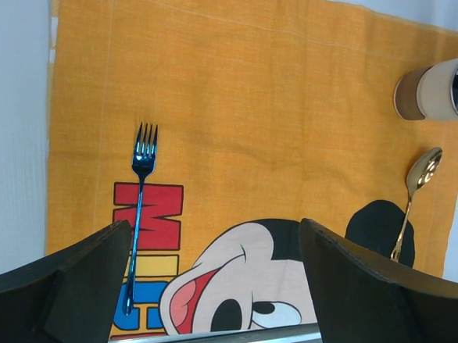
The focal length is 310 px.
Checking alignment with the orange placemat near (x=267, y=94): does the arm go left or right?
Right
how much distance between gripper fingers and the cup
(in inches)
14.3 inches
From the tips of the fingers, how far is it to the fork, in inches?
7.8 inches
What depth does the camera see the orange placemat at, in inches?
14.0 inches
Would the hand remain short of the gold spoon following a 20 inches forward move along its axis? True or false?
False
gripper has to go right for the gold spoon? True or false?
True
